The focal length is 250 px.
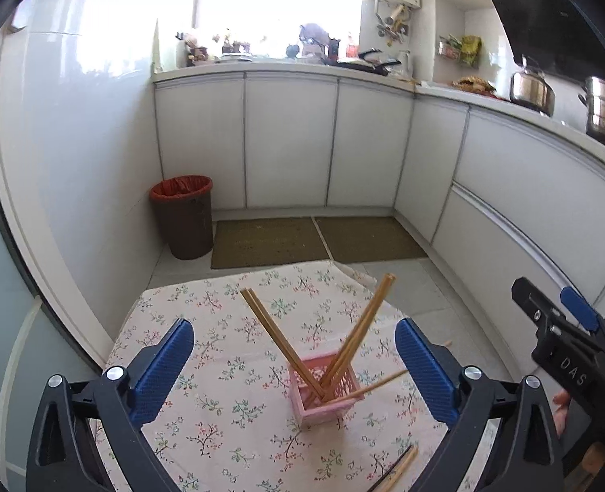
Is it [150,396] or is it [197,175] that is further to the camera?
[197,175]

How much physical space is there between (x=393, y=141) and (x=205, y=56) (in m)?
1.229

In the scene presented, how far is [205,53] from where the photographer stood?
3.652ft

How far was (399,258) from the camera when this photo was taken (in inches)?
43.23

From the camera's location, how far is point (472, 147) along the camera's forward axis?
716 mm

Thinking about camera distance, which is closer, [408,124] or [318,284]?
[318,284]

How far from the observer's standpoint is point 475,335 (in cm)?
73.0

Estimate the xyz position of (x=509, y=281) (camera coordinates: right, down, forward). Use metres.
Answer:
(0.684, 0.110, 0.602)

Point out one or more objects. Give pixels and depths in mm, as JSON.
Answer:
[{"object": "floral tablecloth", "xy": [223, 424], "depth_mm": 280}, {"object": "brown bin", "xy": [185, 220], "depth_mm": 877}, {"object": "white cabinets", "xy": [288, 142], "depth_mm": 1049}]

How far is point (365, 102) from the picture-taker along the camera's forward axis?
3.242ft

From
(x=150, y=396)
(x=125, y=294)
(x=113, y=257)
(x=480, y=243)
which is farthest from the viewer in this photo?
(x=480, y=243)

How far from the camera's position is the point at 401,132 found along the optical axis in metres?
1.092

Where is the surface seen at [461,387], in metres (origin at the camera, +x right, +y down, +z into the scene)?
(0.054, 0.047, 0.060)

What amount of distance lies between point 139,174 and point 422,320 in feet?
3.862

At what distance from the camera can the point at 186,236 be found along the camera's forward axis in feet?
3.027

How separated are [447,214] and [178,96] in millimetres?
1239

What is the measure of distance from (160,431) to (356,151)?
123.8cm

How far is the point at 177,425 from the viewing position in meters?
0.263
